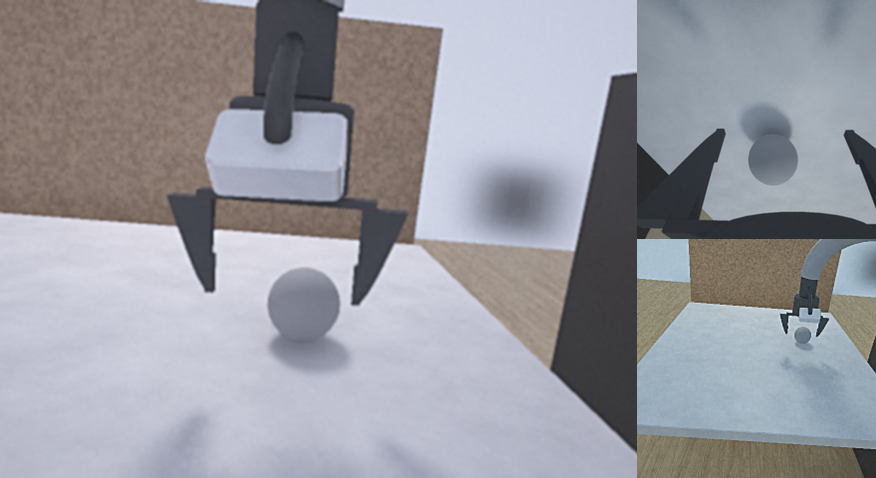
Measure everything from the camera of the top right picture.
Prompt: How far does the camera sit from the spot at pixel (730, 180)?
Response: 336 mm

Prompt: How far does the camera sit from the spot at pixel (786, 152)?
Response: 195 mm

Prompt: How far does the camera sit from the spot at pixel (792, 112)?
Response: 210 mm

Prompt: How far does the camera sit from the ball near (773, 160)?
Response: 190 mm

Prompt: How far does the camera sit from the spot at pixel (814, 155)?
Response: 261 mm

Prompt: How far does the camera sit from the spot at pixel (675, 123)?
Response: 245 mm

